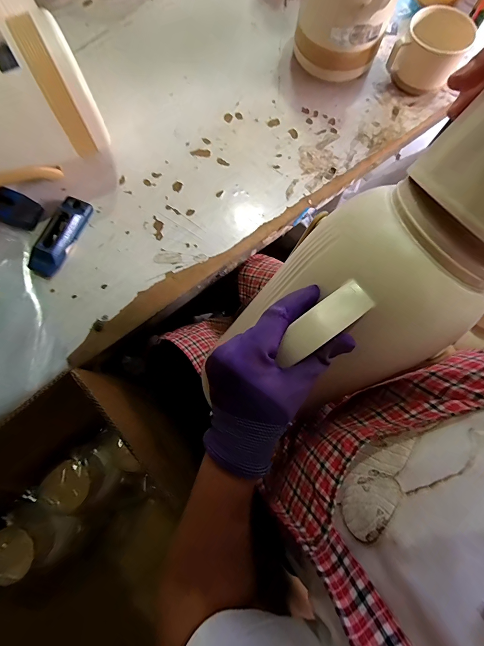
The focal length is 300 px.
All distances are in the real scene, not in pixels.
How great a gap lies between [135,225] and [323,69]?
1.495ft

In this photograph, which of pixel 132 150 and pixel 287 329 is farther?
pixel 132 150

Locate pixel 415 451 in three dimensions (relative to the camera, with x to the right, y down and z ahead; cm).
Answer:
(12.9, 9.5, 22.3)

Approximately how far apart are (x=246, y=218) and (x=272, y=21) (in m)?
0.439

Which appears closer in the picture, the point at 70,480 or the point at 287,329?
the point at 287,329

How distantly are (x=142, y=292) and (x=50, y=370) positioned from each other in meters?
0.168

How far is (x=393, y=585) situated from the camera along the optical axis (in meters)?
0.165

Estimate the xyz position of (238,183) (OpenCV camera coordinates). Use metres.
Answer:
(-0.006, -0.239, 0.515)

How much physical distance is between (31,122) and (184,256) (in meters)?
0.259

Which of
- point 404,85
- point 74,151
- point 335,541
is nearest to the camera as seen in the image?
point 335,541

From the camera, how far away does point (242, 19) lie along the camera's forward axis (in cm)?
59.7

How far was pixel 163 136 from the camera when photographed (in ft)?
1.751

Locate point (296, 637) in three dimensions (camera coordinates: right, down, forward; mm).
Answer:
(37, 212, 202)

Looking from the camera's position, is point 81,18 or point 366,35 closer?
point 366,35

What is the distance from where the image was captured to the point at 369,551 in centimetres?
18.9

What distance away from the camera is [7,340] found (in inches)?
16.97

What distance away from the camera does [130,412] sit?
47.4cm

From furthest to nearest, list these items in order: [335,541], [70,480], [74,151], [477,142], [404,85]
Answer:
[70,480], [404,85], [74,151], [335,541], [477,142]

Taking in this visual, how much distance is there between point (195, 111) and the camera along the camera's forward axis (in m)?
0.551

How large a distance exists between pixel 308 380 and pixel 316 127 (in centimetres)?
52.3

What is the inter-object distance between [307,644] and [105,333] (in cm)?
40.4

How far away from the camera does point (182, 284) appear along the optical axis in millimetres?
478

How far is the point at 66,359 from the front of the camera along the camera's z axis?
1.401ft
